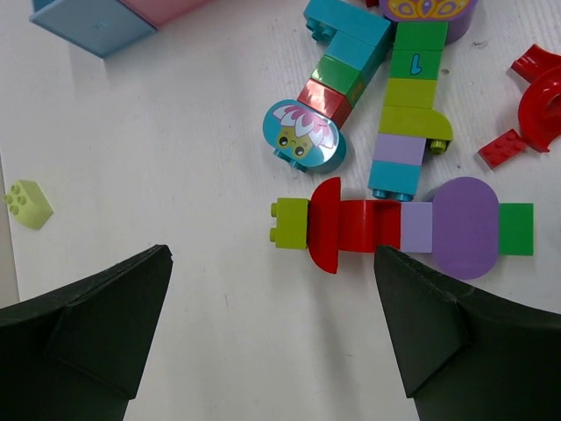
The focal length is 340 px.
For a viewer looking at a mirror reflection of this photo, which item sits on the left-hand side, the red plastic brick @ (507, 145) or the yellow-green lego @ (30, 208)?
(A) the red plastic brick (B) the yellow-green lego
A

Which of the yellow-green brick @ (406, 92) or the yellow-green lego @ (30, 208) could a straight wire from the camera reach only using the longer length?
(A) the yellow-green lego (B) the yellow-green brick
A

If something is placed just right of the red plastic brick @ (507, 145) in the picture, is it on the side of the red plastic brick @ (507, 145) that faces the yellow-green lego @ (30, 208)?
(A) yes (B) no
B

When listing objects in order starting from the image's left edge, does the yellow-green brick @ (406, 92) come after or before the gripper?
(A) before (B) after
B

If you stood behind the camera looking the way it points, which hand would be on the side of the yellow-green brick @ (406, 92): right or left?
(A) right (B) left
A

Under the convention that brightness falls off with distance from the lens in a depth image, which object shows up more brightly, the yellow-green lego @ (30, 208) or the red plastic brick @ (507, 145)?
(A) the red plastic brick (B) the yellow-green lego
A

